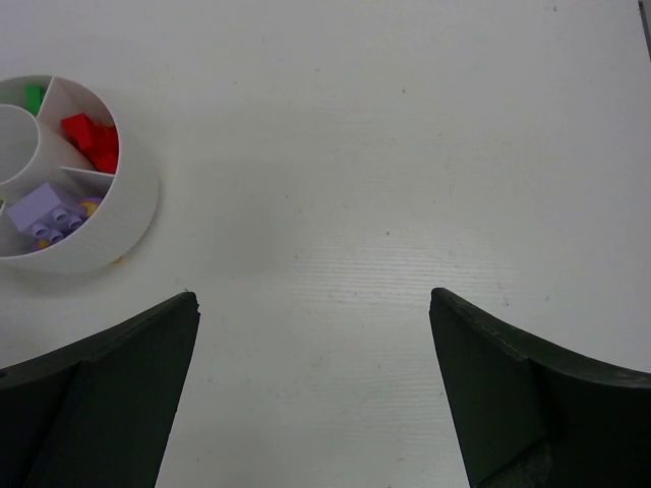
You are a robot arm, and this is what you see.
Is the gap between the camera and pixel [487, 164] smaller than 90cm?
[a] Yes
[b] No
a
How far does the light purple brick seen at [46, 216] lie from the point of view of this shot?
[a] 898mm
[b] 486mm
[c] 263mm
c
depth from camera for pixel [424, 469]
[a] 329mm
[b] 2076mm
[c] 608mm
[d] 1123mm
a
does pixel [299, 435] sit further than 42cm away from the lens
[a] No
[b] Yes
a
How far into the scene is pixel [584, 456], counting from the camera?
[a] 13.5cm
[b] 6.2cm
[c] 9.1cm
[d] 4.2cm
b
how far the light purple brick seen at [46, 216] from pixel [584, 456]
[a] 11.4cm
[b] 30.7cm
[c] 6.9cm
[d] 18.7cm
b
